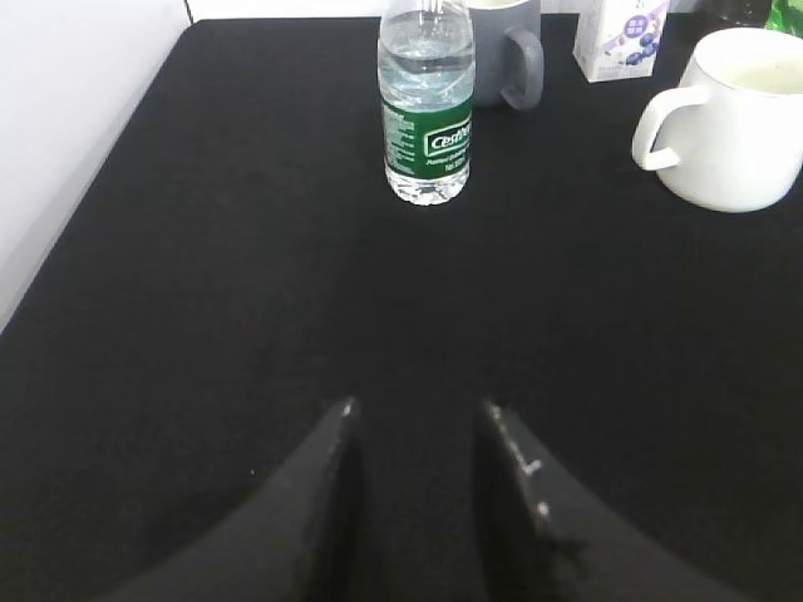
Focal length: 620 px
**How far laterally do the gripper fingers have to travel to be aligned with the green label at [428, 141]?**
0.011 m right.

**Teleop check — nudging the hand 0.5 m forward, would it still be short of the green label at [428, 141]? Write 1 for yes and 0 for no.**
0

